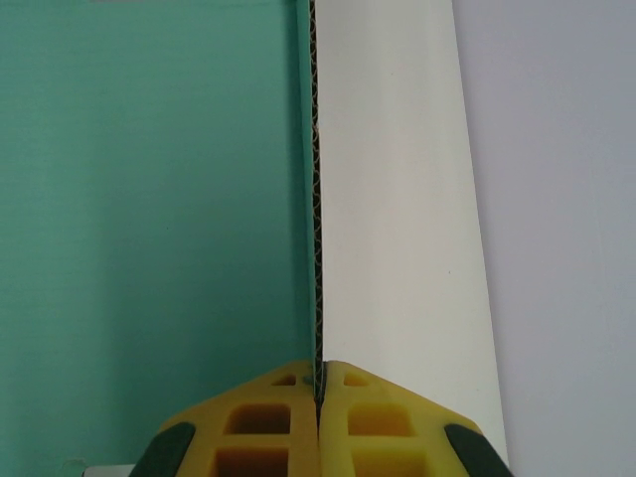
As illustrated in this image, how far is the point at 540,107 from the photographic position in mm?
428

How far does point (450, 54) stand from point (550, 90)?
11.8 cm

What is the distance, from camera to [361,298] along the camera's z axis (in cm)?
27.2

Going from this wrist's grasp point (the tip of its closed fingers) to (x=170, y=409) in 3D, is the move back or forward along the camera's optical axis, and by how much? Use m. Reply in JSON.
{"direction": "forward", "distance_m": 0.045}

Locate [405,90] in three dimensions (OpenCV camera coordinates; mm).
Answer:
(79, -136, 357)

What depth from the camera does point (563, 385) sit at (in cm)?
43.5

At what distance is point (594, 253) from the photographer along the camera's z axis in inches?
15.90

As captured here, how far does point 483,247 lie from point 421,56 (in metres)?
0.240

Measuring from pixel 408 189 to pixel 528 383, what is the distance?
0.301m

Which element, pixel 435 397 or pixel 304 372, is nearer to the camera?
pixel 304 372

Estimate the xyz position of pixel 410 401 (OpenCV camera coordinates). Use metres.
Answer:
(0.017, 0.031, 0.072)

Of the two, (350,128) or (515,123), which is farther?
(515,123)

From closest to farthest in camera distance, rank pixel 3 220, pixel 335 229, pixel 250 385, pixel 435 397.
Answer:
pixel 250 385, pixel 3 220, pixel 335 229, pixel 435 397

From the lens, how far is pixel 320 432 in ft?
0.210

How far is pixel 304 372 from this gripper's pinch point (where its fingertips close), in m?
0.011

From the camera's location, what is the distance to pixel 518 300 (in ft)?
1.514

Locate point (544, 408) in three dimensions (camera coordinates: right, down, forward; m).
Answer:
(0.263, 0.201, 0.451)

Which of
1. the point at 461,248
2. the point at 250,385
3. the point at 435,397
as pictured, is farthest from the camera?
the point at 461,248

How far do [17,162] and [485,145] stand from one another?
46.7 cm

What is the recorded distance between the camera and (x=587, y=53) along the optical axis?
395mm

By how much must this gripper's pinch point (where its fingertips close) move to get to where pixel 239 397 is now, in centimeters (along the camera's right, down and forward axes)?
(-1.6, -0.5, -2.0)

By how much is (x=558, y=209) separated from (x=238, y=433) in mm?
454

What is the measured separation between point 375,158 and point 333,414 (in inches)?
10.15

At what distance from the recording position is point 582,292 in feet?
1.361

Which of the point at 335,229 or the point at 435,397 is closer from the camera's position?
the point at 335,229

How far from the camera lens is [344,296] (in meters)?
0.258

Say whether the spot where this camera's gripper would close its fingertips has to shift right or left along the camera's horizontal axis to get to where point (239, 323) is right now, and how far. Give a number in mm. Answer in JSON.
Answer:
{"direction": "left", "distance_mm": 31}
